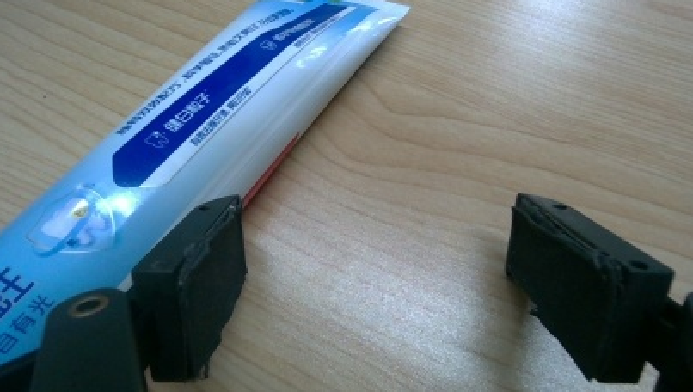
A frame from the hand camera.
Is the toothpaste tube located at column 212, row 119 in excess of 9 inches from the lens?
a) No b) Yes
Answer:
a) No
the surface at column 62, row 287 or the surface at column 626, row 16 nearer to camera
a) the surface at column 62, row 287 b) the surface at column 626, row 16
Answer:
a) the surface at column 62, row 287
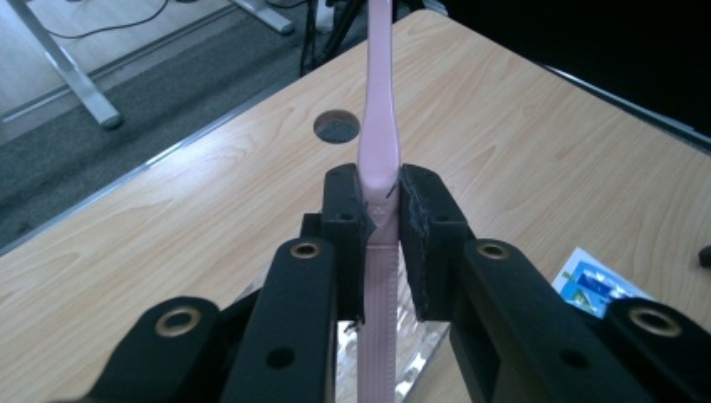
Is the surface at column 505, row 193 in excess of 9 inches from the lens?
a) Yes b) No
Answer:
a) Yes
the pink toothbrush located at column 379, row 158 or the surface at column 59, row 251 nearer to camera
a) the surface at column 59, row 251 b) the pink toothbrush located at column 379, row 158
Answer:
b) the pink toothbrush located at column 379, row 158
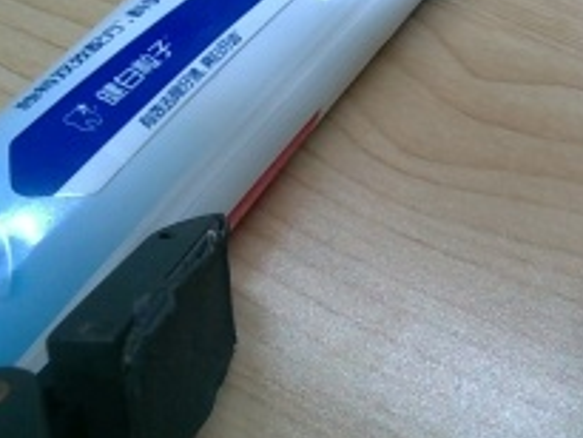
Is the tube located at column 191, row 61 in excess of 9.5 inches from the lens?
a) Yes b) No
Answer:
b) No
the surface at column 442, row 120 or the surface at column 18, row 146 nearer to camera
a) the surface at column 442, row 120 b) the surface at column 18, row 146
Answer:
b) the surface at column 18, row 146
